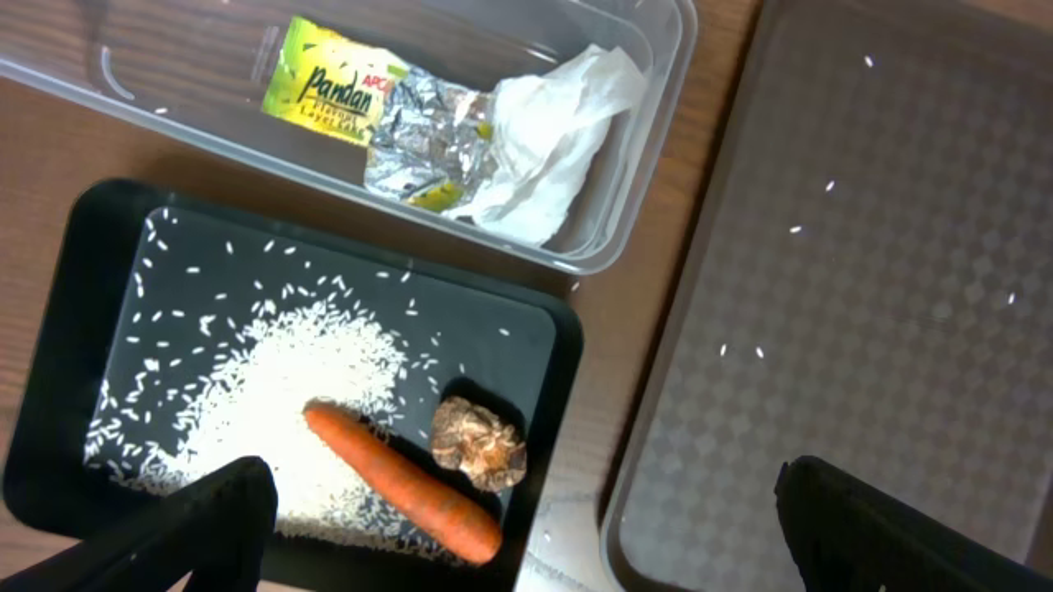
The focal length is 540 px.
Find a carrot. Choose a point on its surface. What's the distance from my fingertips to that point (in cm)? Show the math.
Where the fingertips would meet: at (525, 485), depth ≈ 9.5 cm
Carrot: at (436, 508), depth ≈ 30.1 cm
Ahead = object depth - fingertip depth = 30.1 - 9.5 = 20.6 cm
Right of the fingertips ≈ -5.2 cm
Down from the fingertips ≈ 8.6 cm
Distance = √(ahead² + right² + down²) = √(20.6² + (-5.2)² + 8.6²) = 22.9 cm
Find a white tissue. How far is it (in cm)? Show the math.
Position in the image: (556, 107)
Edge pixels: (483, 228), (597, 46)
Apparent span = √((597 - 483)² + (228 - 46)²) = 215 px
Physical span ≈ 11.5 cm
Distance = focal length × physical span / apparent span = 540 × 11.5 / 215 = 28.9 cm
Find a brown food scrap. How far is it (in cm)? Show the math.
Position in the image: (477, 444)
Edge pixels: (434, 419), (524, 474)
Apparent span = √((524 - 434)² + (474 - 419)²) = 105 px
Physical span ≈ 6.1 cm
Distance = focal length × physical span / apparent span = 540 × 6.1 / 105 = 31.4 cm
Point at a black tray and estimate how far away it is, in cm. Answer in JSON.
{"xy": [63, 499], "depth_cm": 29.3}
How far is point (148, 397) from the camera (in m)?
0.310
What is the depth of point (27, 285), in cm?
30.8
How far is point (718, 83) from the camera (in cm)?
32.6
